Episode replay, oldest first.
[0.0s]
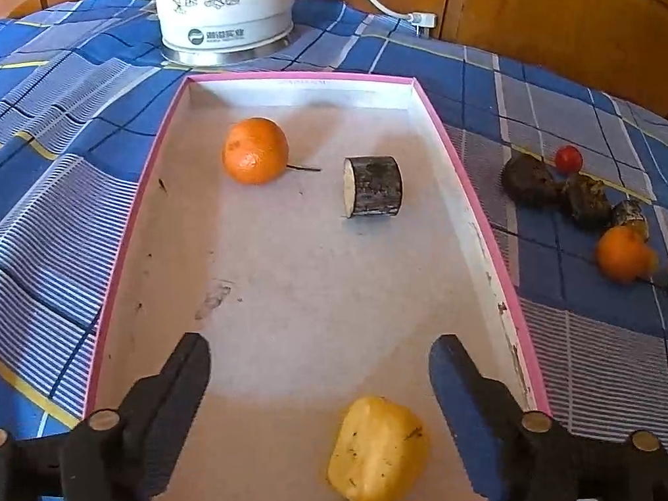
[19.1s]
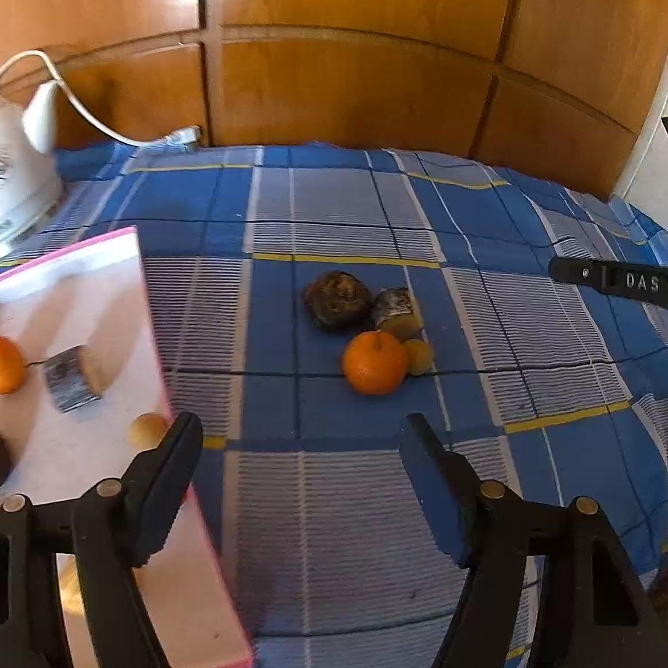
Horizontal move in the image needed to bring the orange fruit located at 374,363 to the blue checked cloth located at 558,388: right.
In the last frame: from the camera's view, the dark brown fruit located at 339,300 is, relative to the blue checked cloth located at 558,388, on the left.
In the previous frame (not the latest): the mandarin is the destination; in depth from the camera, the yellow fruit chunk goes farther
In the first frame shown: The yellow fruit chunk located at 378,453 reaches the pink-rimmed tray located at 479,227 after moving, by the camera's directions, 7cm right, 8cm up and 8cm forward.
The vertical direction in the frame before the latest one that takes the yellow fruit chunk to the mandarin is up.
